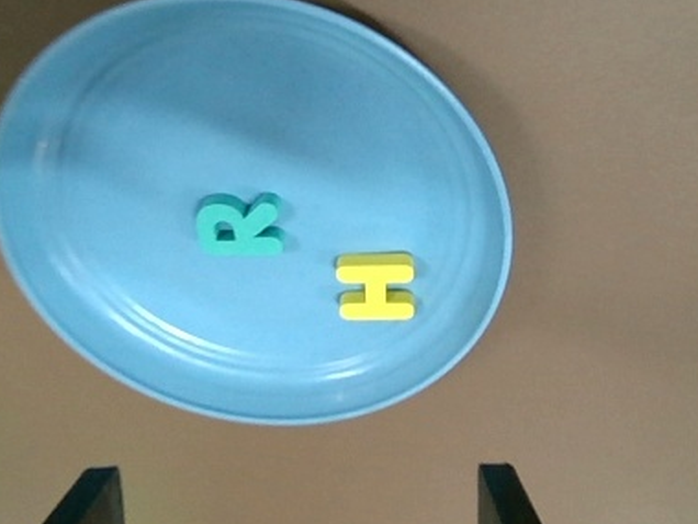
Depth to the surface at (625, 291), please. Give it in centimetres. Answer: 29.8 cm or so.
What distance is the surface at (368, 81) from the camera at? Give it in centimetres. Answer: Somewhere near 24.3 cm.
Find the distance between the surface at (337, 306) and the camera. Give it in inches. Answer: Looks like 12.1 in.
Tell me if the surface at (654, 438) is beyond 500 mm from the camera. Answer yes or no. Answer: No.
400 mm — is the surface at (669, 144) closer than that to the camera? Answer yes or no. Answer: Yes.
